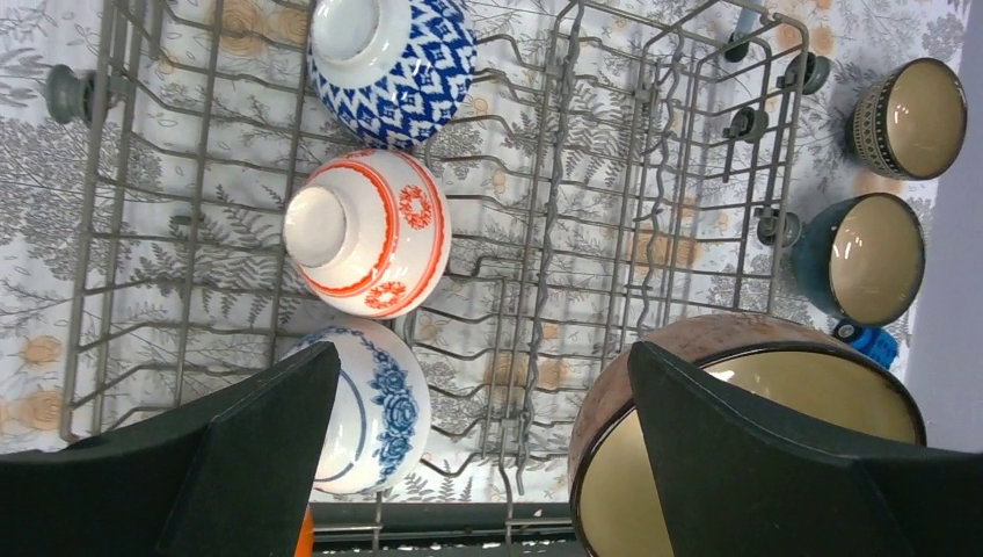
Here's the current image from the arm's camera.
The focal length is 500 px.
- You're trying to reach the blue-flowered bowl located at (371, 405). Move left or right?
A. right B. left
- B
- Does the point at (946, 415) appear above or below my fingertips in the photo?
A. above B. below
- B
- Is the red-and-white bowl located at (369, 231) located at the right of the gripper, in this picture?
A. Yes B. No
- B
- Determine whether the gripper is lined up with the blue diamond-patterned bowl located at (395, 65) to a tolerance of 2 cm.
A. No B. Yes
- A
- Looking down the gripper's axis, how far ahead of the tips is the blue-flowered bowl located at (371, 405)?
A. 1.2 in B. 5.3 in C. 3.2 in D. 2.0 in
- D
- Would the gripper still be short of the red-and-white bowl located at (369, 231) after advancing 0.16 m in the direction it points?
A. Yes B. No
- B
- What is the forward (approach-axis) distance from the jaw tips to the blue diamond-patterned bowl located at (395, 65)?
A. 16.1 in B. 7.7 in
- B
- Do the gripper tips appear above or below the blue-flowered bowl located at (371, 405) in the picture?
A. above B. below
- A
